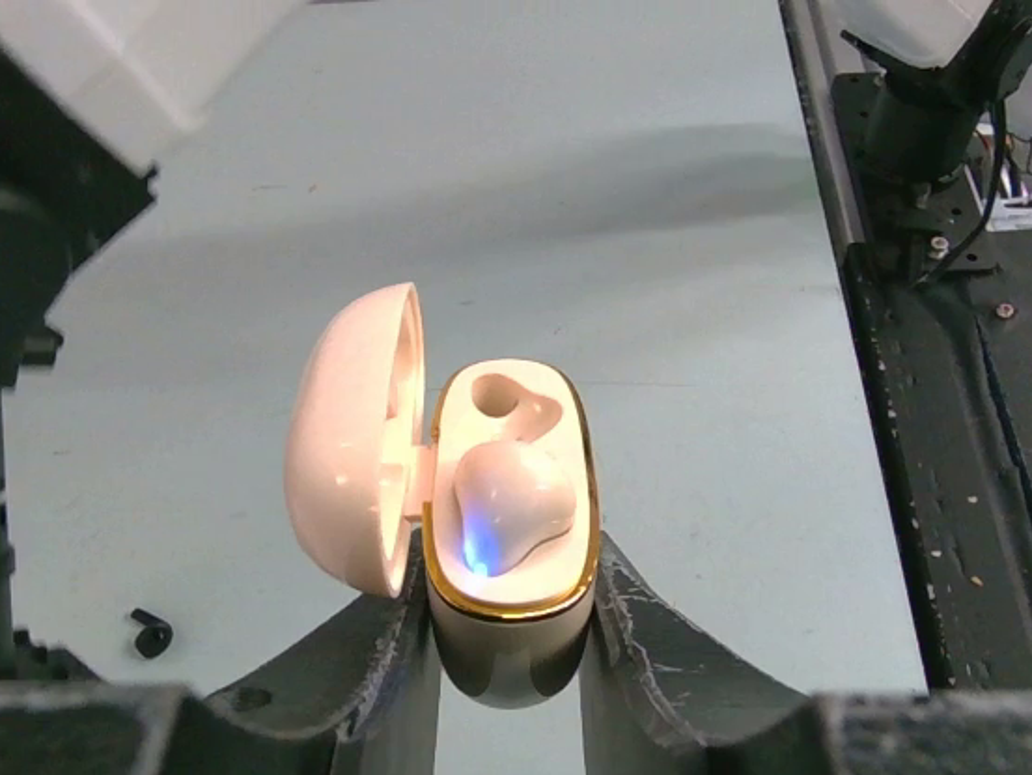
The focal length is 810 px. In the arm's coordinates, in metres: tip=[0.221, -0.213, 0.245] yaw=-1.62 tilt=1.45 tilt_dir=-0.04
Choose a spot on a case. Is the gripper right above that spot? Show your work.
Case: at (510, 619)
Spot straight below the gripper: (517, 551)
Error right in the image ≈ 0.004 m
Error up in the image ≈ -0.030 m
Image right, in the arm's axes = (cos(yaw), sin(yaw)) = (cos(-1.62), sin(-1.62)) = (-0.049, -0.999)
Image up, in the arm's axes = (-sin(yaw), cos(yaw)) = (0.999, -0.049)
Move = error right × image right + error up × image up = 0.004 × (-0.049, -0.999) + (-0.030) × (0.999, -0.049) = (-0.030, -0.003) m
New position = tip + move = (0.221, -0.213) + (-0.030, -0.003) = (0.191, -0.216) m
Distance to move = √((-0.030)² + (-0.003)²) = 0.030 m
Lined up (within 0.02 m)? 0.030 ≥ 0.02, so no
